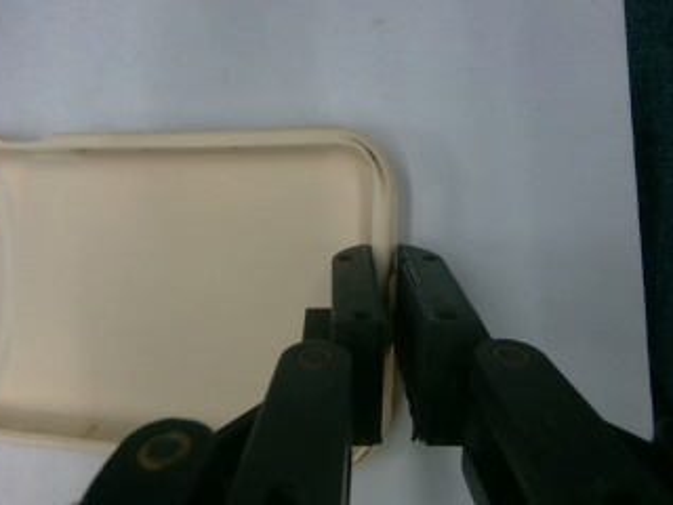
Operator: How far does the cream phone case at pixel (x=162, y=293) sit from the point at (x=274, y=264)?
Robot: Roughly 1.3 inches
Operator: Let me check the distance from the point at (x=470, y=108) to the point at (x=373, y=409).
Robot: Roughly 3.0 inches
Operator: camera to the cream phone case at pixel (x=162, y=293) distance pls
Robot: Roughly 4.7 inches
